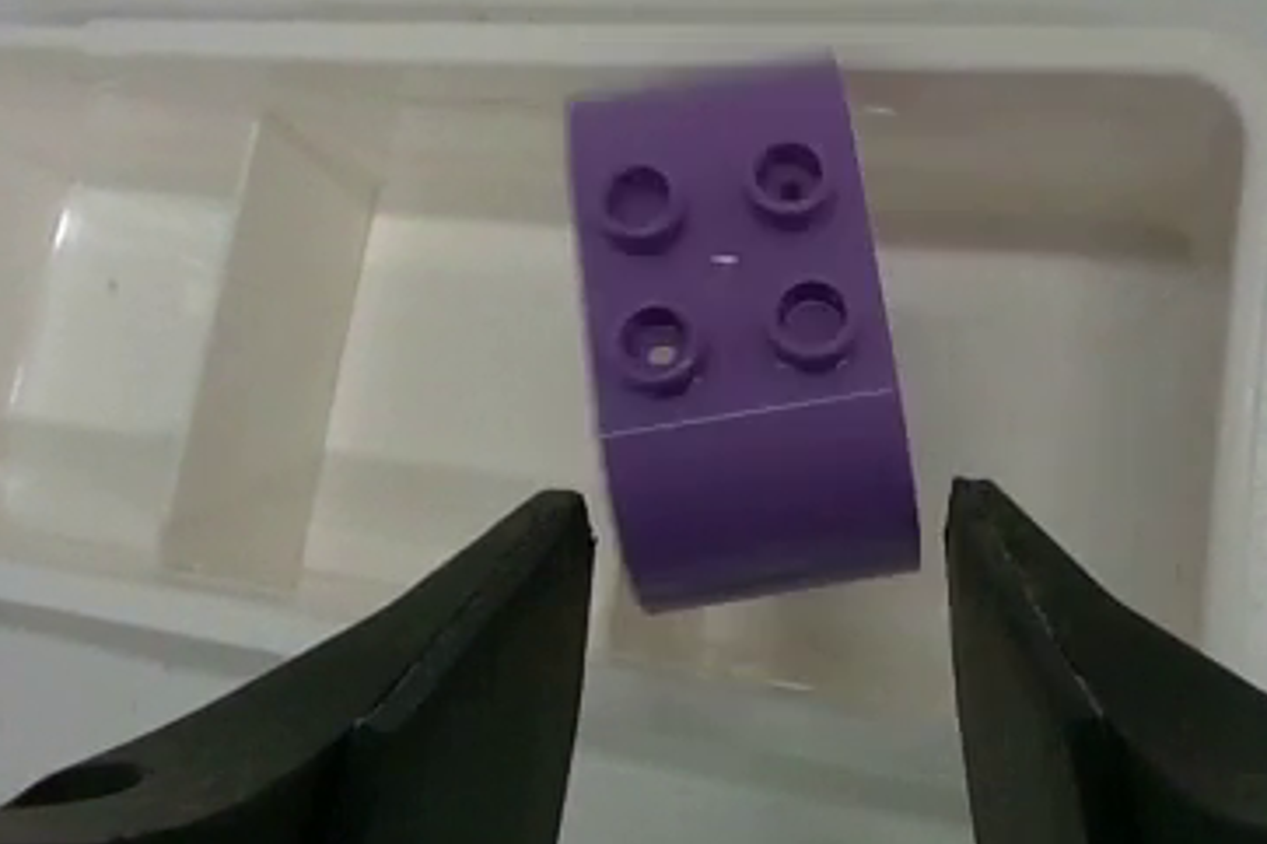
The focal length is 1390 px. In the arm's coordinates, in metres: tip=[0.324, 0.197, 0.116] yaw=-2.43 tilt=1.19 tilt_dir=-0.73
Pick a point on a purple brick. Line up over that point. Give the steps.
Purple brick: at (743, 330)
Spot straight below the gripper: (766, 514)
Error right in the picture: about 0.001 m
Error up in the picture: about 0.018 m
Picture right, in the arm's axes = (cos(yaw), sin(yaw)) = (cos(-2.43), sin(-2.43)) = (-0.757, -0.653)
Picture up, in the arm's axes = (-sin(yaw), cos(yaw)) = (0.653, -0.757)
Move = error right * picture right + error up * picture up = 0.001 * (-0.757, -0.653) + 0.018 * (0.653, -0.757) = (0.011, -0.014) m
New position = tip + move = (0.324, 0.197) + (0.011, -0.014) = (0.335, 0.183) m
Length of the move = sqrt(0.011^2 + (-0.014)^2) = 0.018 m
Already lined up (within 0.02 m)? 0.018 < 0.02, so yes
